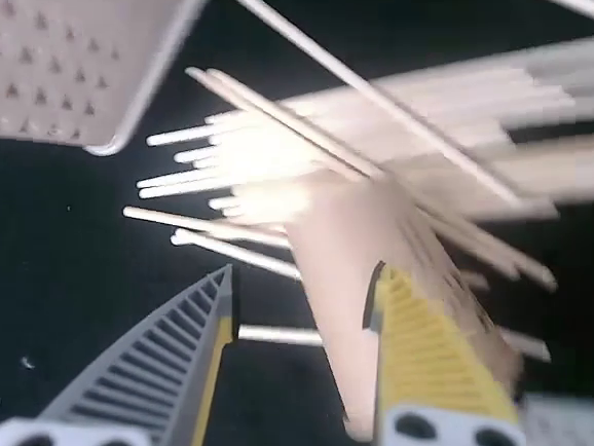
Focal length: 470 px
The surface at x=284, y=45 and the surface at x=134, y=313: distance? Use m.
About 0.183 meters, straight-line.

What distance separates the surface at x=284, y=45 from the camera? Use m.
It's roughly 0.253 meters from the lens.

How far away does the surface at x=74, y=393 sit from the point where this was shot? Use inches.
3.3 inches.

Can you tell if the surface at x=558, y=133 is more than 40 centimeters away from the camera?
no

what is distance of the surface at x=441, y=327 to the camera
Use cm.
The camera is 10.6 centimeters from the surface at x=441, y=327.

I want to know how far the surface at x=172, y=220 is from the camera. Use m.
It's roughly 0.277 meters from the lens.

